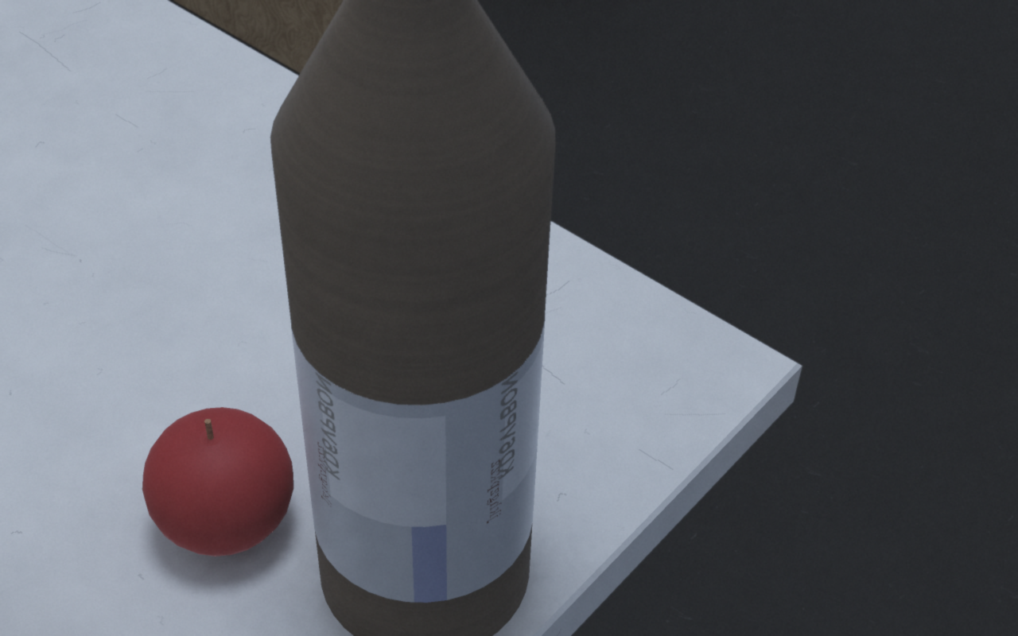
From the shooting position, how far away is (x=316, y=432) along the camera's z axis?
525 millimetres

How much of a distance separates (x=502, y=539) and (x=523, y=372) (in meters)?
0.087

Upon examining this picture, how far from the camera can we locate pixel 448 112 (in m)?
0.424

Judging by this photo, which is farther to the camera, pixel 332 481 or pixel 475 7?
pixel 332 481

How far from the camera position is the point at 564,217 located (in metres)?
1.841

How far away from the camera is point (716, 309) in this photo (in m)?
1.736

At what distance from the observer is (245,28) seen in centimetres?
205.2

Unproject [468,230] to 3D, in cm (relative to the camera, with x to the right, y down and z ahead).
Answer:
(-1.2, -2.6, 43.7)

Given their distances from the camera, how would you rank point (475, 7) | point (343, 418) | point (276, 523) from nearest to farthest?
point (475, 7), point (343, 418), point (276, 523)

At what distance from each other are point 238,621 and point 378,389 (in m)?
0.174

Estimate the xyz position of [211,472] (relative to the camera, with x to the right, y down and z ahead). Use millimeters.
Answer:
(-118, 61, 594)

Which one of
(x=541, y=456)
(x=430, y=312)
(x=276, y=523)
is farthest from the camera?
(x=541, y=456)

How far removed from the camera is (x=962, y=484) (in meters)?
1.566

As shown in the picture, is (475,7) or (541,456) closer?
(475,7)

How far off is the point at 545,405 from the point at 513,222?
25.6cm

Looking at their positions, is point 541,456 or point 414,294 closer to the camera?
point 414,294

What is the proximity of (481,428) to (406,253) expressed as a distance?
0.295ft

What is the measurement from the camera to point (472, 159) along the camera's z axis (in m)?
0.431

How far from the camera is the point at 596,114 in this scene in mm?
1984

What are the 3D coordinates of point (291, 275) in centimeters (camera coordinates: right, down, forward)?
(-7.0, -1.4, 47.9)

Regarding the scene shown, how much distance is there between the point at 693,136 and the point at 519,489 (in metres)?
1.455

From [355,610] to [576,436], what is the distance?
5.64 inches

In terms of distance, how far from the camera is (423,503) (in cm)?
52.6
